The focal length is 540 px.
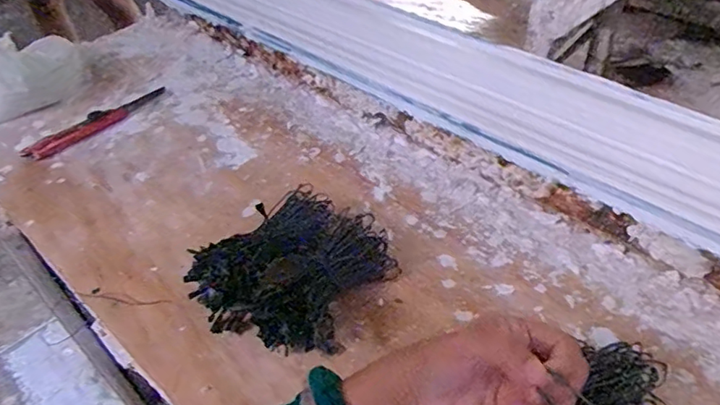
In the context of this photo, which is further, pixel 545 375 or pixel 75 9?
pixel 75 9

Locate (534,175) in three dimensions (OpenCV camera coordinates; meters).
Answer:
(0.188, -0.029, 0.577)

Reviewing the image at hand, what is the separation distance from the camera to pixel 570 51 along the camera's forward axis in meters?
1.995

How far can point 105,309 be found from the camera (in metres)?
0.521

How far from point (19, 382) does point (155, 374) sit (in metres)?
1.122

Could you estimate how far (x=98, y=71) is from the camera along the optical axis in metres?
0.794

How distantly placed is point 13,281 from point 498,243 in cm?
153.8

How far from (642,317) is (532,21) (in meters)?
1.244

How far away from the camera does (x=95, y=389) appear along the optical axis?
1.301 metres

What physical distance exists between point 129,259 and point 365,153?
292 millimetres

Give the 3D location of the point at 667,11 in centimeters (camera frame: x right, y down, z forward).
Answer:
(127.2, -79.1, 221.6)

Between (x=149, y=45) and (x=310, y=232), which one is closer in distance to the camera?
(x=310, y=232)

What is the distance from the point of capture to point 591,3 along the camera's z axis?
138.8cm

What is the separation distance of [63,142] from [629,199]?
669 mm

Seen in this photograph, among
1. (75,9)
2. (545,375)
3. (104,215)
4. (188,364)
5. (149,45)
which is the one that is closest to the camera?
(545,375)

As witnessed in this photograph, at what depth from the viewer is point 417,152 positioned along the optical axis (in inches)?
25.86

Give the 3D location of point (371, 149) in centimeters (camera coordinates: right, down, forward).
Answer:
(1.4, -6.6, 66.5)

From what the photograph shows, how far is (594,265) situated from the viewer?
20.73 inches

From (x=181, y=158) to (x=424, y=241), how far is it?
0.319m

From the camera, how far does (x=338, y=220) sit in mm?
525

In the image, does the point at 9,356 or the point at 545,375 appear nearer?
the point at 545,375

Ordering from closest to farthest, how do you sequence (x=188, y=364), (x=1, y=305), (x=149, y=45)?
(x=188, y=364), (x=149, y=45), (x=1, y=305)

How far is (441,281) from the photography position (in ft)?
1.726
